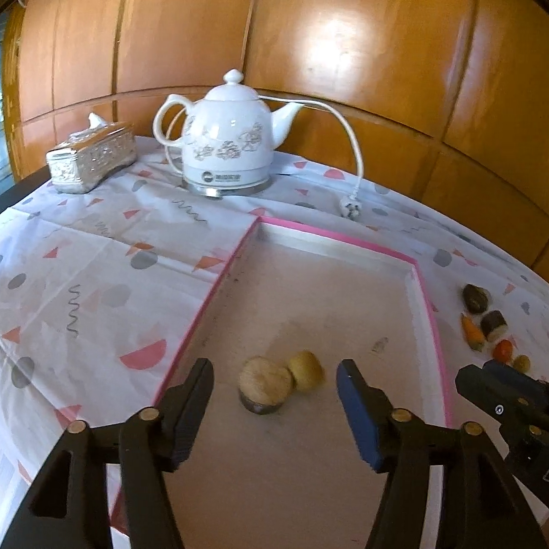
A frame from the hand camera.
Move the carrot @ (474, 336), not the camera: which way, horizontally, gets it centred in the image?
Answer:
left
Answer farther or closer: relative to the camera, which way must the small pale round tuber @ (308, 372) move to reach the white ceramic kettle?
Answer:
farther
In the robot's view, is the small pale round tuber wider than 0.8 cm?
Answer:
yes
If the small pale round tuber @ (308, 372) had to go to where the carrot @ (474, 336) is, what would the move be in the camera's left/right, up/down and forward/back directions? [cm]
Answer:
right by 20.4, up by 0.2, forward by 6.9
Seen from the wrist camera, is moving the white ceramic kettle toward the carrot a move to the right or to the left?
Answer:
right
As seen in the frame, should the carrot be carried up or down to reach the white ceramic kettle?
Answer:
up
